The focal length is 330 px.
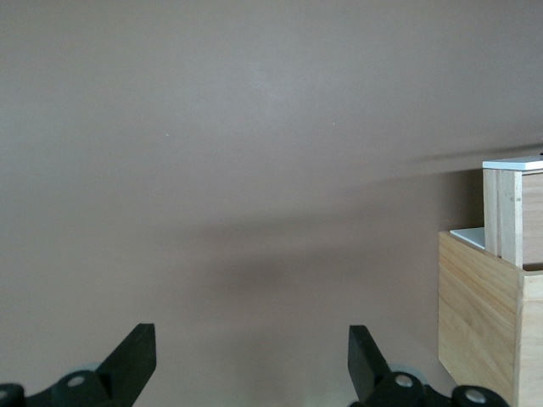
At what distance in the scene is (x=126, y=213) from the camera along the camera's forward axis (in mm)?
573

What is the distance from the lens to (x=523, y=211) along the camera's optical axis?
0.420 m

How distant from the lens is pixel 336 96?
0.536m

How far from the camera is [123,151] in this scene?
0.552 metres

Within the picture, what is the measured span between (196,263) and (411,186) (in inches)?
15.83

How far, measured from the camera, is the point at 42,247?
58.3 cm

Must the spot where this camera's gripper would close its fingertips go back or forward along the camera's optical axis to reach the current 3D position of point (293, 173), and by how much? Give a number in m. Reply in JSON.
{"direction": "forward", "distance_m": 0.396}

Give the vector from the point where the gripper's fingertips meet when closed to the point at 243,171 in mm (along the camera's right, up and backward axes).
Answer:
(-41, 123, -395)

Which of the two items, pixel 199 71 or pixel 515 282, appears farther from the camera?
pixel 199 71

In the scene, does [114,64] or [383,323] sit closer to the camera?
[114,64]

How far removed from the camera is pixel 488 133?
550mm

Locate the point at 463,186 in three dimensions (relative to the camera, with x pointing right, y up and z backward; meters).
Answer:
(0.329, 0.037, -0.567)

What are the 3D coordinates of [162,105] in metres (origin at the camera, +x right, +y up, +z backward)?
(-0.183, 0.167, -0.538)

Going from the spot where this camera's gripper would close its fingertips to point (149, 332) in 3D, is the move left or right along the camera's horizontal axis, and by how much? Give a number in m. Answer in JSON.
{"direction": "left", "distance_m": 0.045}

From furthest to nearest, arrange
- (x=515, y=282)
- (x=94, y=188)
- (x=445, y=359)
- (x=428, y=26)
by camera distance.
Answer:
1. (x=445, y=359)
2. (x=94, y=188)
3. (x=428, y=26)
4. (x=515, y=282)

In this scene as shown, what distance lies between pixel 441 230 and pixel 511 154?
0.561 feet

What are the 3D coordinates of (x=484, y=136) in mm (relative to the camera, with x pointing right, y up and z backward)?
(356, 120, -551)

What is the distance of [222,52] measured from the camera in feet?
1.716

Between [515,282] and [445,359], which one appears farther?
[445,359]

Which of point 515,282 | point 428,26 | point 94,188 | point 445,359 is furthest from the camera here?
point 445,359

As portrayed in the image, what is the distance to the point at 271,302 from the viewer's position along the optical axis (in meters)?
0.606

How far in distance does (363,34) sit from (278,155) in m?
0.234

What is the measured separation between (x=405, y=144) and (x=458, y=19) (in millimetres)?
207

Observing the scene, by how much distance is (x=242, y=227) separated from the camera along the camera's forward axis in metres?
0.578

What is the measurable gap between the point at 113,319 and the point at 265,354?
0.965 ft

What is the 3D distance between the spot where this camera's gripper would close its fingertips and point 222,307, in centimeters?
46.7

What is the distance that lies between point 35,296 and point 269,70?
583 millimetres
